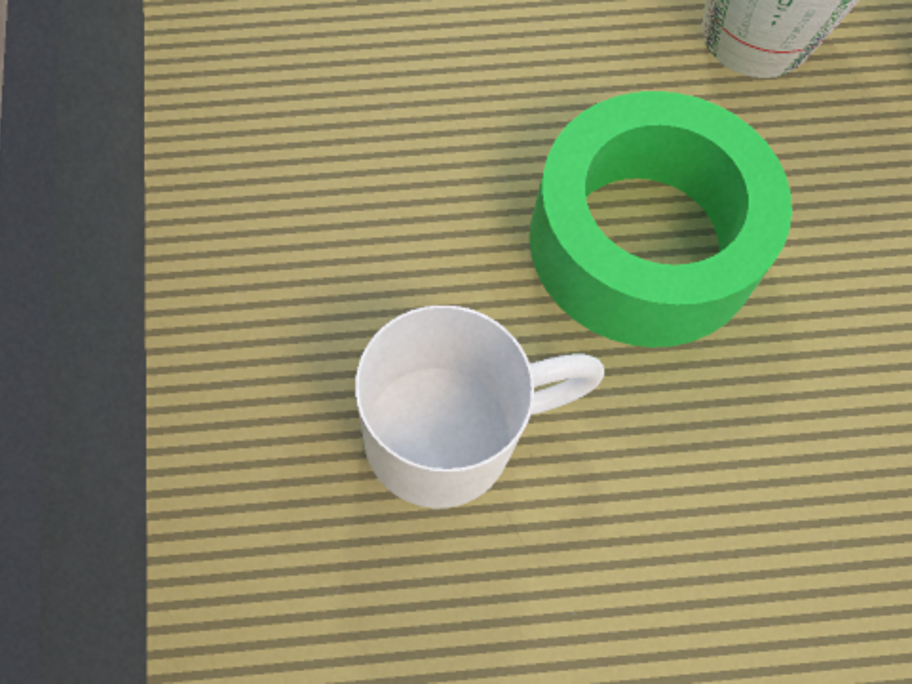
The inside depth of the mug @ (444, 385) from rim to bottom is 0.062 meters.
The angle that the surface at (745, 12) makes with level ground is 82 deg.
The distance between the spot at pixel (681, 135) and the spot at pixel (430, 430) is 0.188 meters.
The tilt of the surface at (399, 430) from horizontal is 0 deg.
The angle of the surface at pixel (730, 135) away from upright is 90 deg.
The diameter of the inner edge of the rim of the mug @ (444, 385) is 0.072 meters.
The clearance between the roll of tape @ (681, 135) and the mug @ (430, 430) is 0.033 meters.
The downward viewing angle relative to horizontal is 66 deg.
